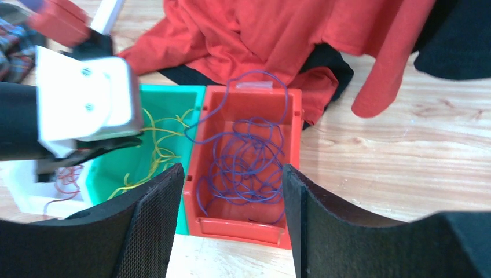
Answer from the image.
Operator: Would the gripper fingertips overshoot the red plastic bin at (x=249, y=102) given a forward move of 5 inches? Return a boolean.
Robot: false
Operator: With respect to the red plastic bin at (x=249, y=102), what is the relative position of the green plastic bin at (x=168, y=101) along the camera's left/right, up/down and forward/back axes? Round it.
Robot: 4 inches left, 0 inches up, 1 inch forward
